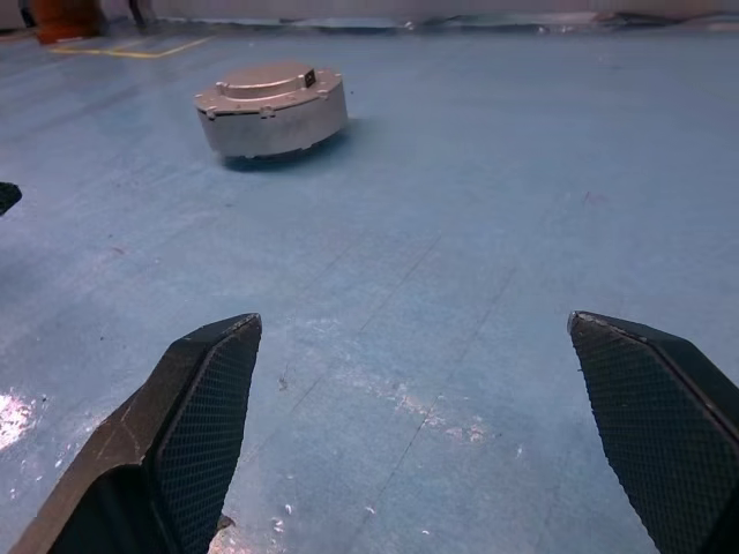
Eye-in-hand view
Question: How far is the point at x=418, y=260 from where the picture was taken in centimetres? Number only.
Answer: 20.7

Question: How far is the point at x=51, y=37 from where the picture was taken in centimetres? Number only.
Answer: 88.4

Question: How far is the point at x=221, y=128 from where the picture was taken in centimetres? Number only.
Answer: 29.0

Question: How far is the point at x=562, y=503 from where the picture was taken in centimetres? Number only.
Answer: 11.6

Question: How far is the point at x=715, y=517 from where the picture was taken in centimetres? Number only.
Answer: 6.2

Question: How far is the point at x=110, y=262 from where the picture was taken in centimetres? Number only.
Answer: 23.6

Question: From this vantage point, how far off is the point at x=365, y=282 in centimetres? Number only.
Answer: 19.9

Question: If you measured straight from the point at x=365, y=282 to the point at x=418, y=260 with a ruler, what would you get in centimetres? Number only.
Answer: 2.7

